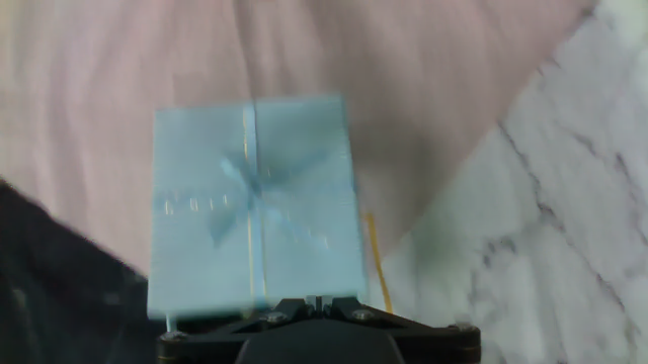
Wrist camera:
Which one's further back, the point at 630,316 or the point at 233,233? the point at 630,316
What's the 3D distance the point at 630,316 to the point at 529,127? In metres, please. 0.197 m
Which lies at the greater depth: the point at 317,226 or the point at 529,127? the point at 529,127
